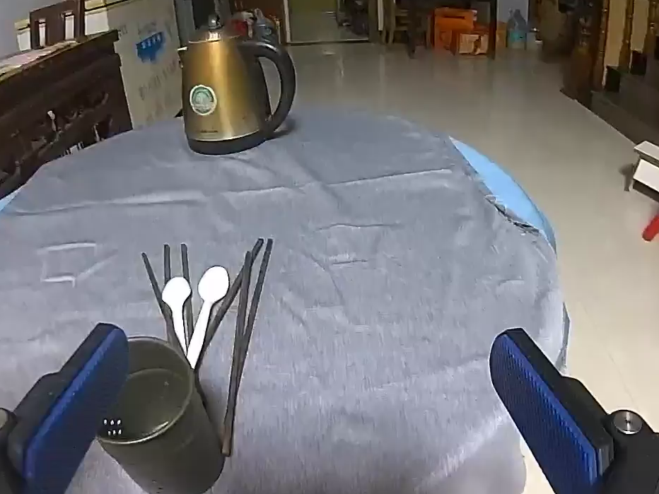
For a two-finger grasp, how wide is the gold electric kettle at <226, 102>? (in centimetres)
Approximately 19.3 cm.
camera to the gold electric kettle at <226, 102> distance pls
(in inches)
The camera is 27.6 in from the gold electric kettle at <226, 102>.
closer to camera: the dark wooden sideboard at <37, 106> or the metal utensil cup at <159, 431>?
The metal utensil cup, it seems.
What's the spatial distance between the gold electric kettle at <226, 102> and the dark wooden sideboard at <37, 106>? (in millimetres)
Roughly 441 mm.
